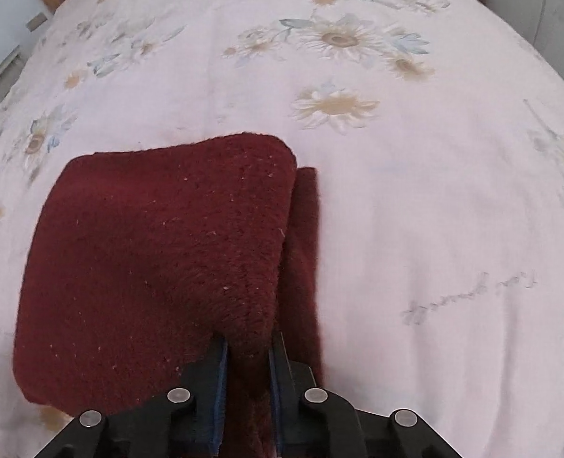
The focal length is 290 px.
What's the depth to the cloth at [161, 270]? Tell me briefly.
The z-distance from the camera to the cloth at [161, 270] is 0.148 m.
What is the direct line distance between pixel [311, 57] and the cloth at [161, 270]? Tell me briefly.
Taking depth into account, pixel [311, 57] and the cloth at [161, 270] are 0.326 m apart.
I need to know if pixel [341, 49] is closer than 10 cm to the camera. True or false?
False
